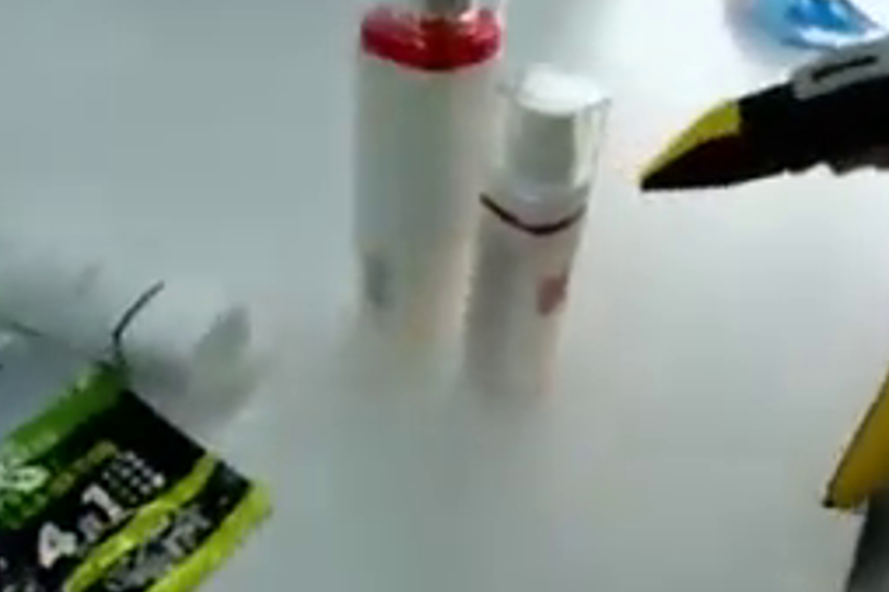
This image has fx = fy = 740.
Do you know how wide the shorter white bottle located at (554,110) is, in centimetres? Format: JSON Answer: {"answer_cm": 3.2}
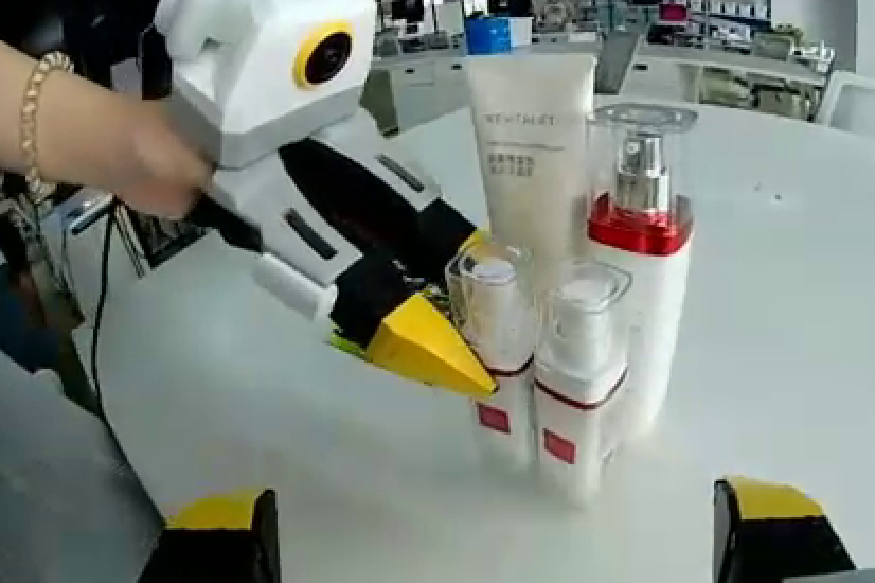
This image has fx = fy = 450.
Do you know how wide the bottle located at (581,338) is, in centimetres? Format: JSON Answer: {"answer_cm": 3.1}
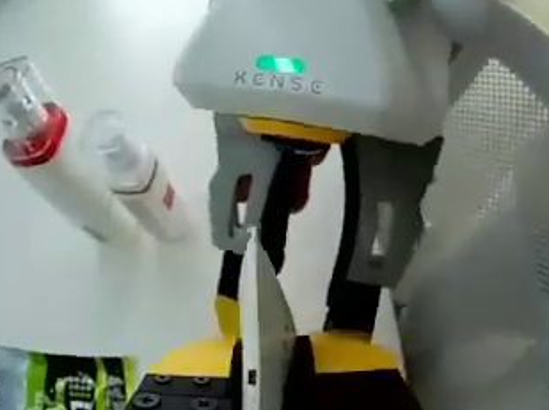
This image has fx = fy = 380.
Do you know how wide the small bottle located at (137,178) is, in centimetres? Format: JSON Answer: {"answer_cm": 3.1}
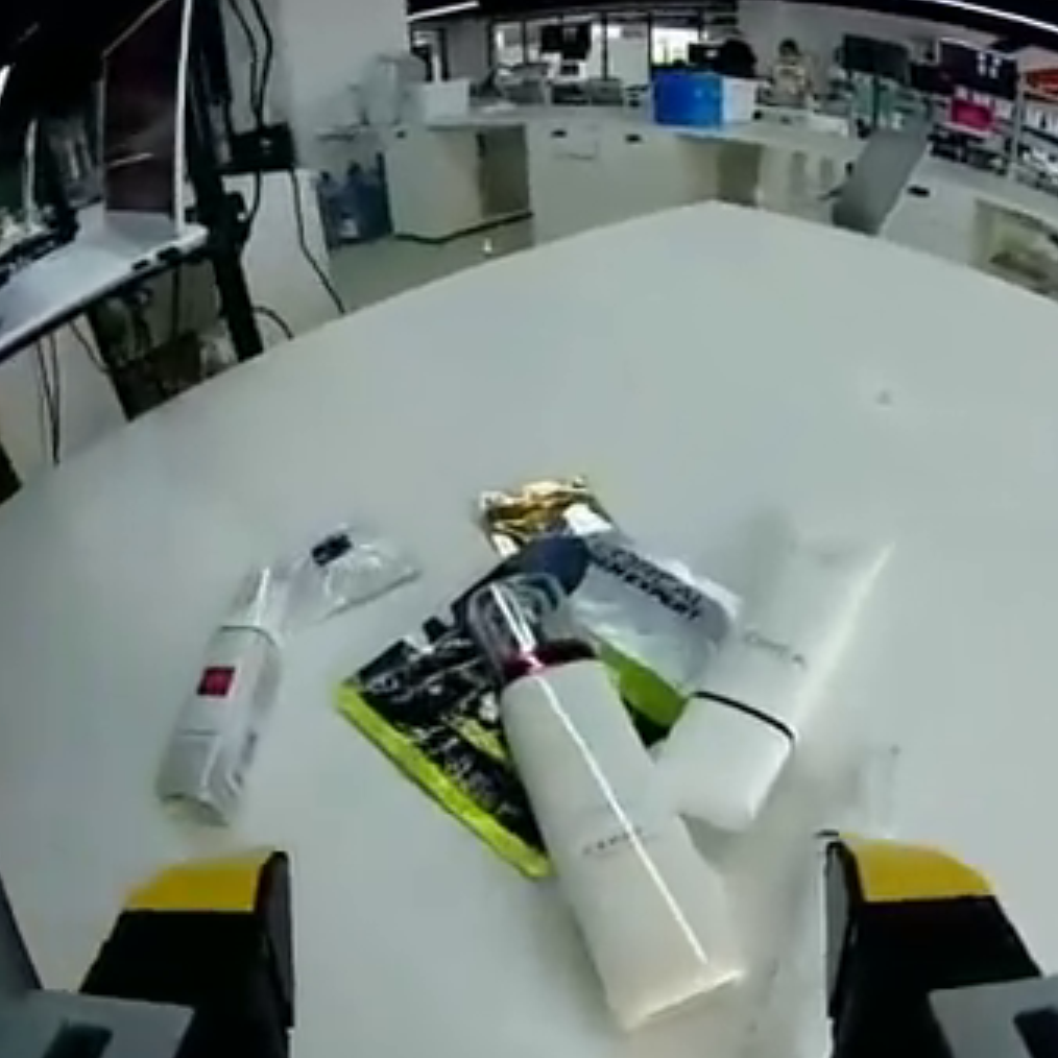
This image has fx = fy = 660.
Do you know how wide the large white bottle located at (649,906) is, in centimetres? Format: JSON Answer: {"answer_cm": 3.8}
